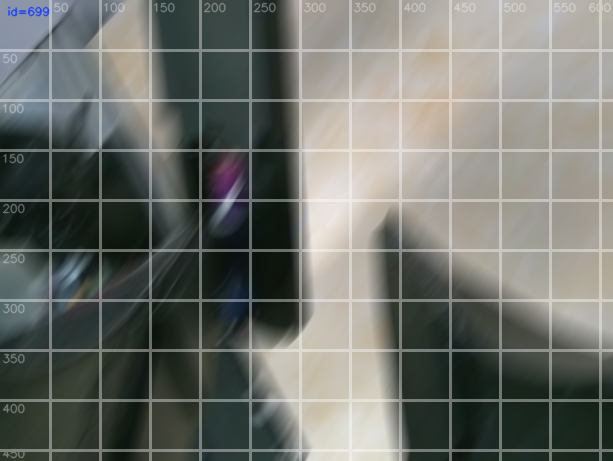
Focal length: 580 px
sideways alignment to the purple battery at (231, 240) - 16 mm to the left.
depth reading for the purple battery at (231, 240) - 140 mm.
